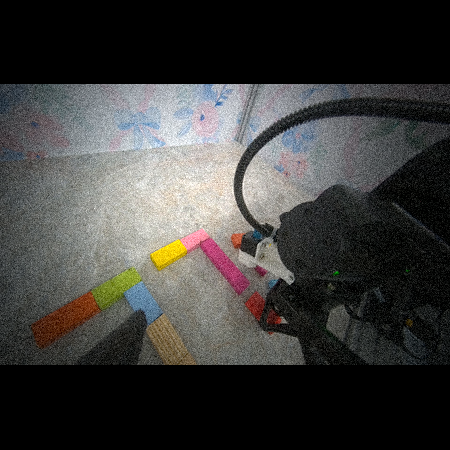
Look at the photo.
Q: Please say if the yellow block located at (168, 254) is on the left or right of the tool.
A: Pretty sure it's left.
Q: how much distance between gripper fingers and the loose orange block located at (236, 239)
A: Something like 25.7 cm.
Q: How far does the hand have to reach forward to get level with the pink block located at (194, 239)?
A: 21.1 cm more.
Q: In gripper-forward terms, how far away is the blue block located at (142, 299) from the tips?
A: Roughly 9.7 cm ahead of the tips.
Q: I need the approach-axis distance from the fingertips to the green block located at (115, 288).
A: Something like 10.3 cm.
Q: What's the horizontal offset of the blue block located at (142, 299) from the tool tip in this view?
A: My estimate is 11.4 cm left.
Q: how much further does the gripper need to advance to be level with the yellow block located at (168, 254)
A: The yellow block located at (168, 254): 16.9 cm.
